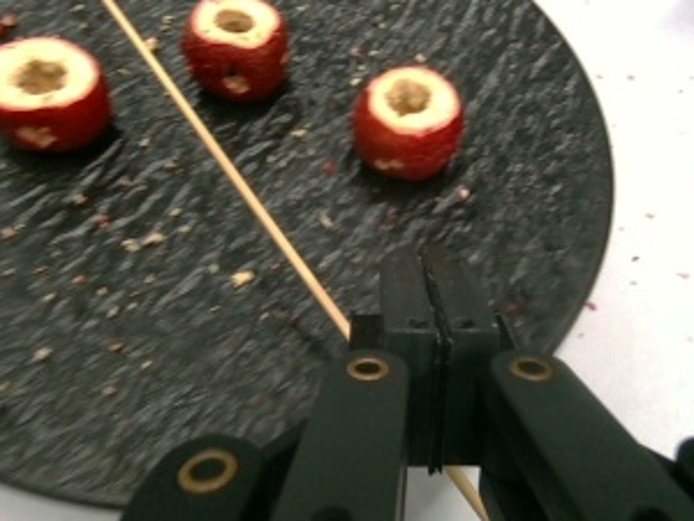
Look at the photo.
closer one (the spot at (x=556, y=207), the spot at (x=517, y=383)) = the spot at (x=517, y=383)
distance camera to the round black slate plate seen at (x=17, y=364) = 106 mm
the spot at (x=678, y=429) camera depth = 126 mm
